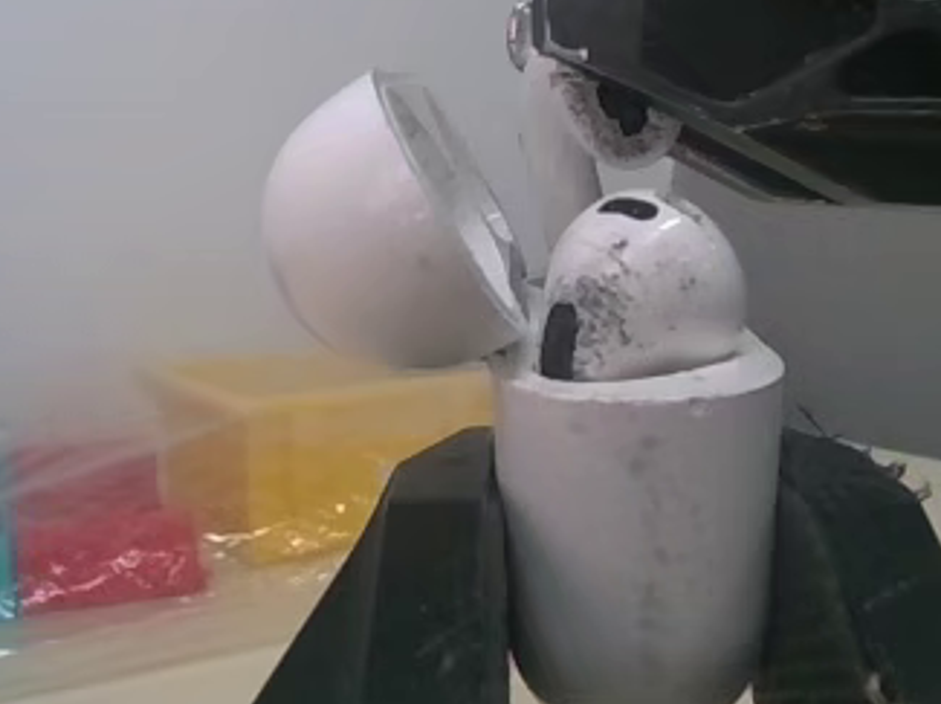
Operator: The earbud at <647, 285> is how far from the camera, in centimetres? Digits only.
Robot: 7.4
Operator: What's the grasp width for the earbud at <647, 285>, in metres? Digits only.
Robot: 0.013
